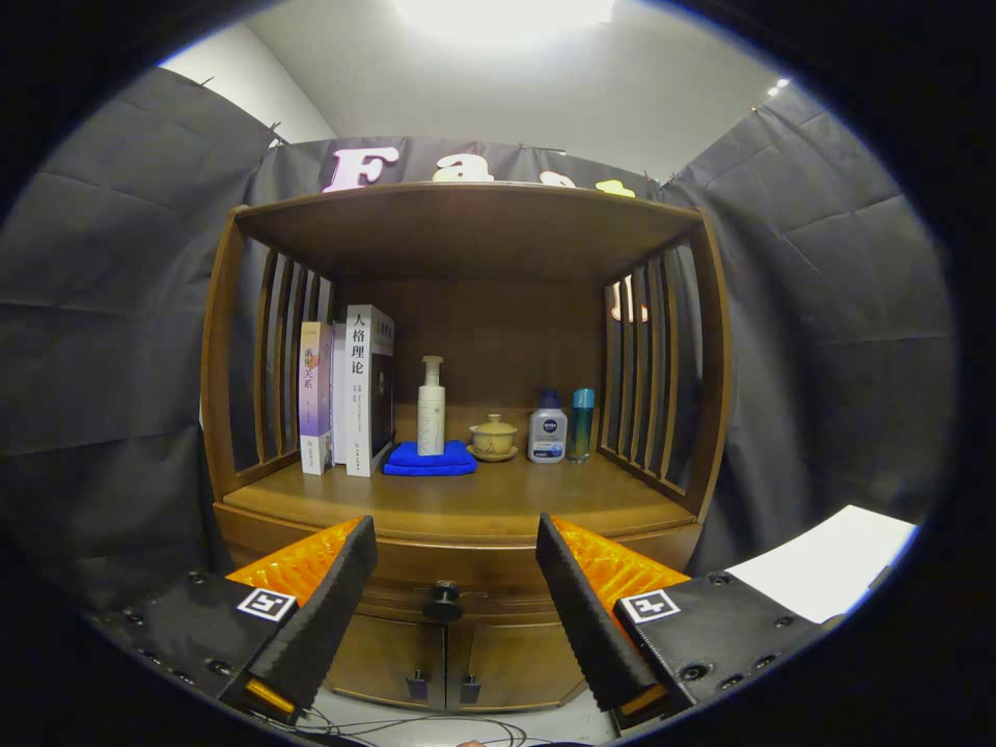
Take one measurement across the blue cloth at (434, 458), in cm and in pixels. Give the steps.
Real size ≈ 12.0 cm
Edges: (388, 460), (472, 457)
Size in pixels = √((472 − 388)² + (460 − 457)²) = 84 px
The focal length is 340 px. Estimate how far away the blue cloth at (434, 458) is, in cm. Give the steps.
Depth = focal length × real size ÷ size in pixels = 340 × 12.0 ÷ 84 = 48.6 cm
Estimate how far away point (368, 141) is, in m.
1.076
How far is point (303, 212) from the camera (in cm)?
30.1
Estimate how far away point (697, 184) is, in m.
0.958
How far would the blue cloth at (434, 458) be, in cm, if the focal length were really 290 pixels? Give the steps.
Depth = focal length × real size ÷ size in pixels = 290 × 12.0 ÷ 84 = 41.4 cm
